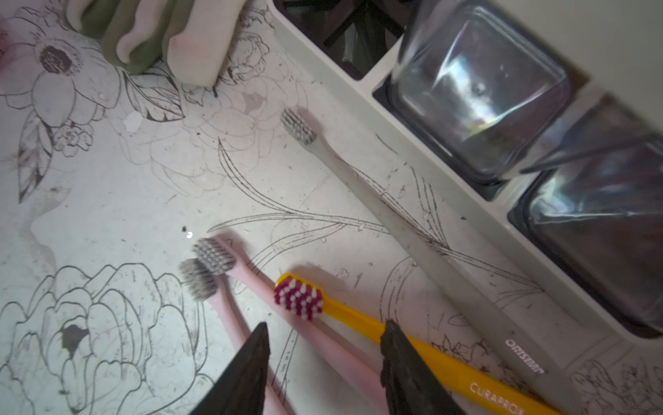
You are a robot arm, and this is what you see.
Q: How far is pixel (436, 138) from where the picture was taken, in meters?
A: roughly 0.105 meters
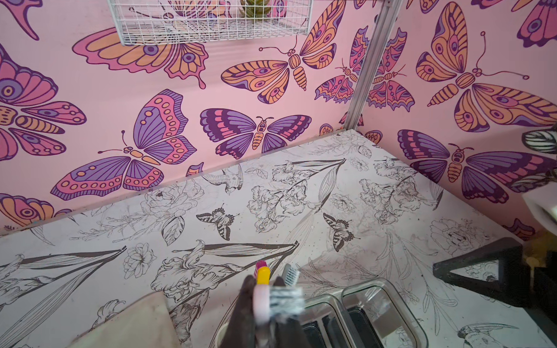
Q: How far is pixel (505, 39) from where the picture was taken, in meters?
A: roughly 0.459 meters
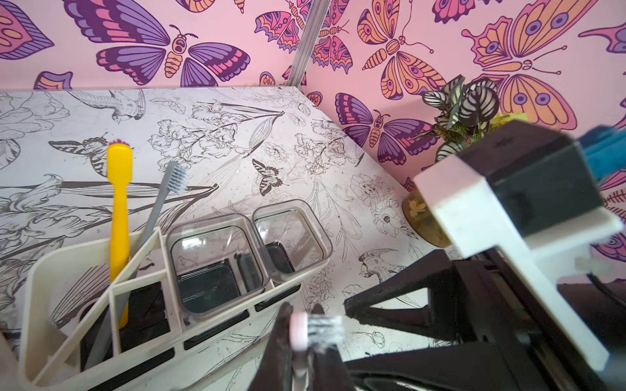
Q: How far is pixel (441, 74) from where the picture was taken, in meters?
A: roughly 0.523 meters
